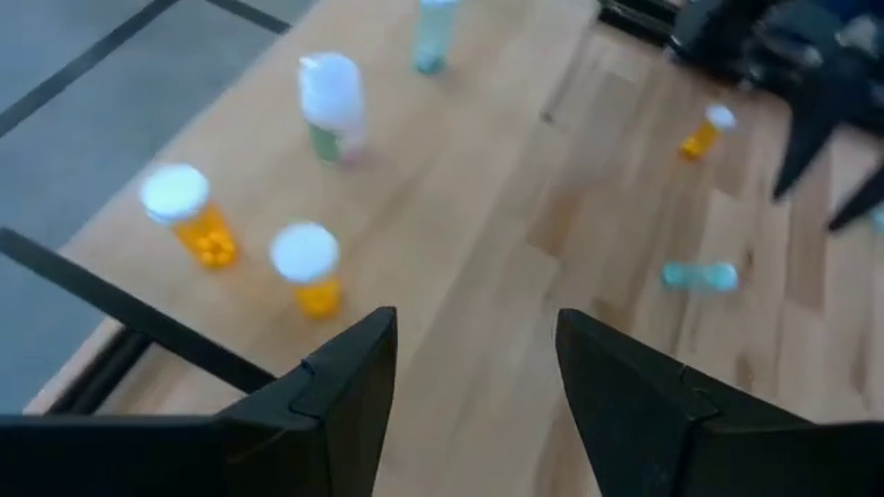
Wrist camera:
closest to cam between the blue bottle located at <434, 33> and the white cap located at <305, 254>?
The white cap.
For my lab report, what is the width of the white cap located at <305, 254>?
Approx. 2.6 cm.
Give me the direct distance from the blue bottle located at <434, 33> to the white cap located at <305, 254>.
Approx. 19.7 cm.
